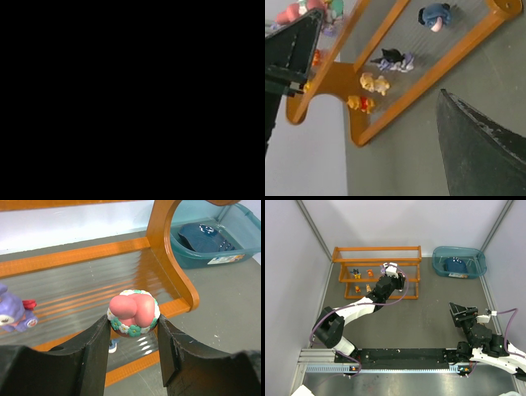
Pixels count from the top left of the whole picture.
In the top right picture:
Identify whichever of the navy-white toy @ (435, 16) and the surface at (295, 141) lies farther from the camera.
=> surface at (295, 141)
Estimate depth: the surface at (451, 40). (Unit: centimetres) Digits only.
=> 53.1
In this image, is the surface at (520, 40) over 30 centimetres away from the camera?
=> yep
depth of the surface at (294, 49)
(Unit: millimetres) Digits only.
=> 404
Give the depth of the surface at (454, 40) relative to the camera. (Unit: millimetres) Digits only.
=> 522
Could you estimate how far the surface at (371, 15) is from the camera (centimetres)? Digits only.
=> 84.0
